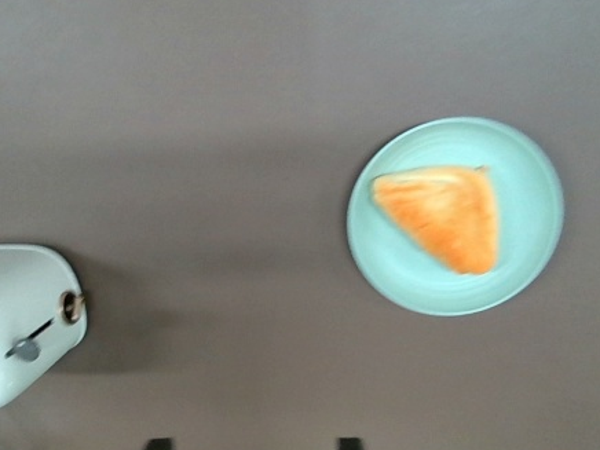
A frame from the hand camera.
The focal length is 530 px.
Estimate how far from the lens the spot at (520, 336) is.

About 57.4 cm

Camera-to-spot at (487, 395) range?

About 59.9 cm

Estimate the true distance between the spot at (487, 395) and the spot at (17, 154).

About 59.9 cm

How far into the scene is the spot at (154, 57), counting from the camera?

About 54.5 cm

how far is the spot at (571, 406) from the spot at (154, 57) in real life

About 59.2 cm

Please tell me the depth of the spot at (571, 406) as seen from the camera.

About 58.9 cm

